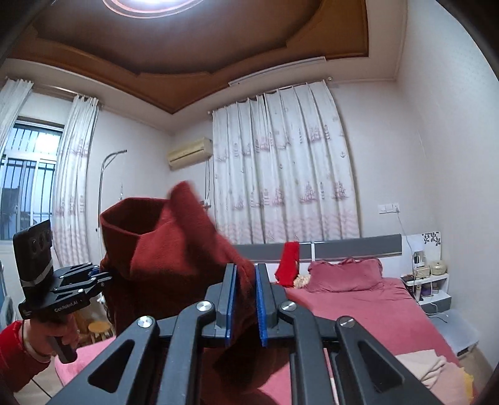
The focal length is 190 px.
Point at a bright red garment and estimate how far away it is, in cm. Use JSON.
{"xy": [288, 263], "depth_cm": 169.7}
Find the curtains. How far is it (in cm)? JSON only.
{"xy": [281, 168], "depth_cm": 185.7}
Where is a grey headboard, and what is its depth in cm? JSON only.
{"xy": [359, 245], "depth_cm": 151.4}
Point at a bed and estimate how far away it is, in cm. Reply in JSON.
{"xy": [359, 308], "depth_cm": 93.5}
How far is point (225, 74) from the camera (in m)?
1.688
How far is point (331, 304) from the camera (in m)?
1.100
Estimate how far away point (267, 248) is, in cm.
190.6
